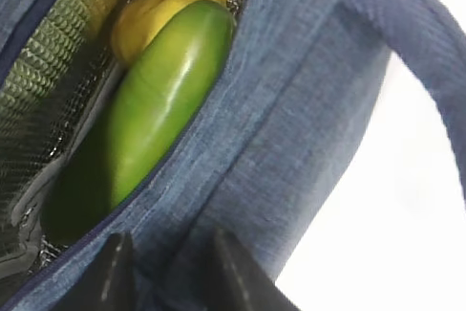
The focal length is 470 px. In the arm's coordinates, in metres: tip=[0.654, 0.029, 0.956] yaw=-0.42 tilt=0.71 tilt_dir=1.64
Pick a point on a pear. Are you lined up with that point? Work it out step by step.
Pear: at (163, 2)
Where the gripper would land if lowered straight down: (169, 263)
Offset right in the picture ≈ -0.035 m
Offset up in the picture ≈ 0.128 m
Picture right, in the arm's axes = (cos(yaw), sin(yaw)) = (cos(-0.42), sin(-0.42)) = (0.913, -0.408)
Picture up, in the arm's axes = (-sin(yaw), cos(yaw)) = (0.408, 0.913)
Move = offset right * picture right + offset up * picture up = -0.035 * (0.913, -0.408) + 0.128 * (0.408, 0.913) = (0.020, 0.131) m
New position = tip + move = (0.654, 0.029) + (0.020, 0.131) = (0.674, 0.160) m
Distance to move = sqrt(0.020^2 + 0.131^2) = 0.133 m
Lined up (within 0.02 m)? 0.133 >= 0.02, so no
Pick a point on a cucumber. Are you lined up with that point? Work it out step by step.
Cucumber: at (154, 107)
Where the gripper would land if lowered straight down: (169, 263)
Offset right in the picture ≈ -0.040 m
Offset up in the picture ≈ 0.072 m
Picture right, in the arm's axes = (cos(yaw), sin(yaw)) = (cos(-0.42), sin(-0.42)) = (0.913, -0.408)
Picture up, in the arm's axes = (-sin(yaw), cos(yaw)) = (0.408, 0.913)
Move = offset right * picture right + offset up * picture up = -0.040 * (0.913, -0.408) + 0.072 * (0.408, 0.913) = (-0.007, 0.082) m
New position = tip + move = (0.654, 0.029) + (-0.007, 0.082) = (0.647, 0.111) m
Distance to move = sqrt((-0.007)^2 + 0.082^2) = 0.082 m
Lined up (within 0.02 m)? 0.082 >= 0.02, so no
